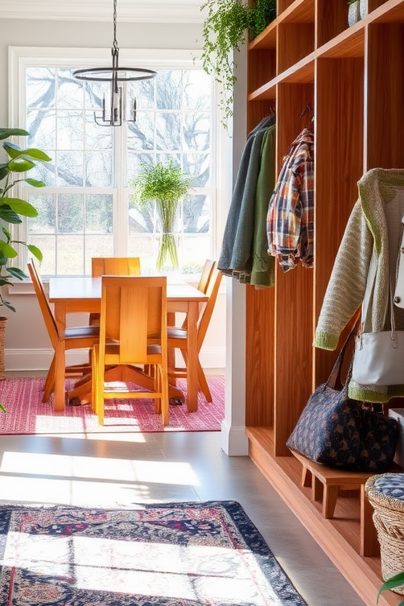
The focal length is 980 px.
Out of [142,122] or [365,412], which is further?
[142,122]

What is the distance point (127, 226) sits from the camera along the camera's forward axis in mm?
7586

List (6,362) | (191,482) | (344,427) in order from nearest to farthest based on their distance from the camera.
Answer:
1. (344,427)
2. (191,482)
3. (6,362)

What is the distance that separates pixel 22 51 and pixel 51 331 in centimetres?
241

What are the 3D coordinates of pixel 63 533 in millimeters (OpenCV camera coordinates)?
(-536, 887, 3811)

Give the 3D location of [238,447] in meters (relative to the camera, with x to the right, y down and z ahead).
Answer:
(0.19, 0.75, 5.17)

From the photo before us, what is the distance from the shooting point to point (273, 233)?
4.29 meters

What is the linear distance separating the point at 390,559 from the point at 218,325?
15.3 feet

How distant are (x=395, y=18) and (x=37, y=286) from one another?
3444 millimetres

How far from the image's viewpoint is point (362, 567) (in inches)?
130

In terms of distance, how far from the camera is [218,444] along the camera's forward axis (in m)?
5.37

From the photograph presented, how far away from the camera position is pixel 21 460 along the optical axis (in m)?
4.90

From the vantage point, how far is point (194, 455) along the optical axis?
5109mm

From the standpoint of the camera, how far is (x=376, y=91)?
326 cm

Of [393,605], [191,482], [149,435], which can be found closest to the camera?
[393,605]

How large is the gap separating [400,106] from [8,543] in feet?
6.94

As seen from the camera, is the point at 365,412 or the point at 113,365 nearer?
the point at 365,412

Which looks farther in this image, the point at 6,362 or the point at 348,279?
the point at 6,362

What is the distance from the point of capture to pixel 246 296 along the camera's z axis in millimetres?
5176

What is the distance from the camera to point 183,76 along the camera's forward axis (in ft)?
25.0

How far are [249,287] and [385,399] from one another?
7.02 feet

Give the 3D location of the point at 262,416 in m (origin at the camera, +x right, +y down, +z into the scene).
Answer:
(0.32, 0.59, 5.24)

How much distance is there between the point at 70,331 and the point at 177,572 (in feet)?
9.14
